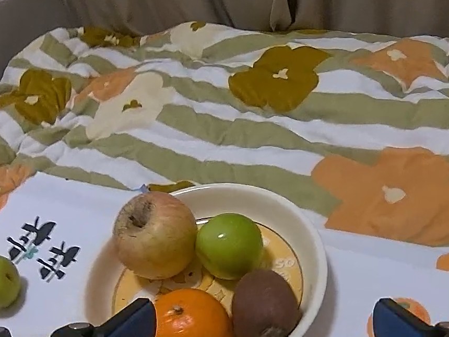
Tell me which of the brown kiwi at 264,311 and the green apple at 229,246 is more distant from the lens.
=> green apple
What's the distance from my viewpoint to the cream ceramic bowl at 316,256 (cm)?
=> 29.2
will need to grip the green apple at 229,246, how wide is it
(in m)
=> 0.053
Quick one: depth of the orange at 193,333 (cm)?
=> 23.9
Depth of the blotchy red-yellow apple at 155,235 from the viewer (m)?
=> 0.288
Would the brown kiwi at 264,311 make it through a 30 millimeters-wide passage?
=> No.
